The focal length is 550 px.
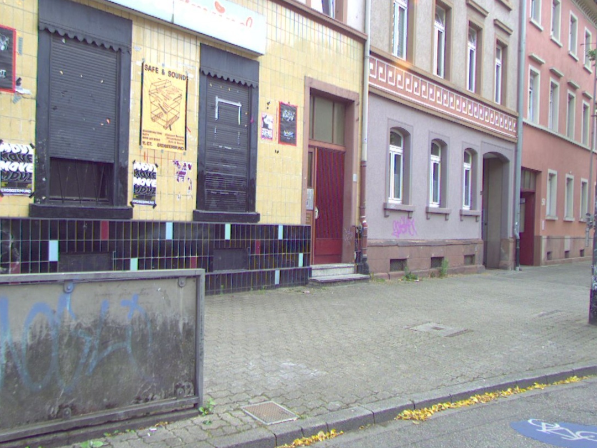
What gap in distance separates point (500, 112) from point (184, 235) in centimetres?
1368

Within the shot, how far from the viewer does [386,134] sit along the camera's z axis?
13108 millimetres

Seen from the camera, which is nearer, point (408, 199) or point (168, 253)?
point (168, 253)

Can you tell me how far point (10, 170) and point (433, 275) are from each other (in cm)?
1101

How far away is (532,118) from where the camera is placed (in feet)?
68.4

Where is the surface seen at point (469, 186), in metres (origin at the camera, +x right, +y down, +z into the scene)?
(5.05, -1.08, 17.72)

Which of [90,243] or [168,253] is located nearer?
[90,243]

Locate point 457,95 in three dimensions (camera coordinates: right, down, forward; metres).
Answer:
(4.28, -3.40, 16.14)

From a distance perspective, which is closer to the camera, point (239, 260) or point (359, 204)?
point (239, 260)

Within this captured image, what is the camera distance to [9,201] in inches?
239

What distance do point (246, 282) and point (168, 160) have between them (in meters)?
2.45

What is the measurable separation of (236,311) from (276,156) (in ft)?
11.3

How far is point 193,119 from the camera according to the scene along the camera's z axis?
8.39 metres

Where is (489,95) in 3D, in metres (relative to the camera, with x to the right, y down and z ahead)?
(5.61, -3.70, 17.75)

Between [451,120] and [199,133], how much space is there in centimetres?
939

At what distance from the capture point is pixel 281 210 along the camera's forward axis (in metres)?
10.2

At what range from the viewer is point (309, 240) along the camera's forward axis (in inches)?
422

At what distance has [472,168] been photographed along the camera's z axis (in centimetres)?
1775

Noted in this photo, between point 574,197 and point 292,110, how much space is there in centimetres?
1988

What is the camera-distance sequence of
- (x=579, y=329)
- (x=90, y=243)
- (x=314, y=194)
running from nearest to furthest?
(x=90, y=243), (x=579, y=329), (x=314, y=194)

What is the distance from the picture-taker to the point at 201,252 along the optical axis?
332 inches

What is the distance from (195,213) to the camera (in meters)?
8.44

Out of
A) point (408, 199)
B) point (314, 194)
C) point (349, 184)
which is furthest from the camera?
point (408, 199)
